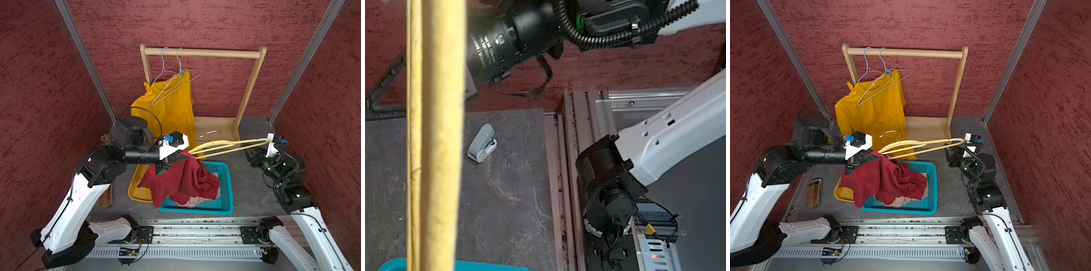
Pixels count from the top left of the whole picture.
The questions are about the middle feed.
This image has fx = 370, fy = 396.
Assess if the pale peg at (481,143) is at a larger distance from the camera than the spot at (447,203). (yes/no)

yes

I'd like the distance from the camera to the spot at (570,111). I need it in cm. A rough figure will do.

84 cm

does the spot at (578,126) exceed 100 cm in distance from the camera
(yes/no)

no

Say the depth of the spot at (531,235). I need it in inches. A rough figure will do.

25 in

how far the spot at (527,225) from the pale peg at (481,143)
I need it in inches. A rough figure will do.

7 in

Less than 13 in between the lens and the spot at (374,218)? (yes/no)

no

